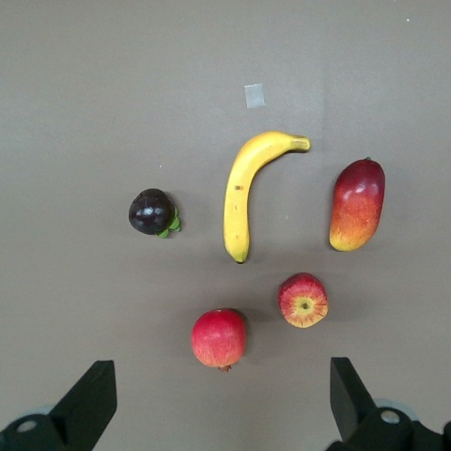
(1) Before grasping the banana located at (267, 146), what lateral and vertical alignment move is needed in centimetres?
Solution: right 3.4 centimeters / up 14.2 centimeters
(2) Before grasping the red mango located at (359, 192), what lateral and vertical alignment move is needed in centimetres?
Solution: right 14.4 centimeters / up 8.3 centimeters
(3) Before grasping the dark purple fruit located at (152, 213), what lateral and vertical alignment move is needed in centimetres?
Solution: left 11.4 centimeters / up 5.6 centimeters
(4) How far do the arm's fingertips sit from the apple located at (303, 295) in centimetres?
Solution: approximately 31.6 centimeters
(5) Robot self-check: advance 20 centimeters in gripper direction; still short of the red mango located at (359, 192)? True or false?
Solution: true
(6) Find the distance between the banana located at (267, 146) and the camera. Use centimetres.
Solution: approximately 46.5 centimeters
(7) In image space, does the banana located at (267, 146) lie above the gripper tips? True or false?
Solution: true
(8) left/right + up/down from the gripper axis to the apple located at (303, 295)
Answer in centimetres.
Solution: right 8.0 centimeters / down 4.9 centimeters
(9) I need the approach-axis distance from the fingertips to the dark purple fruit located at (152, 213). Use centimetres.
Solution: approximately 31.2 centimeters
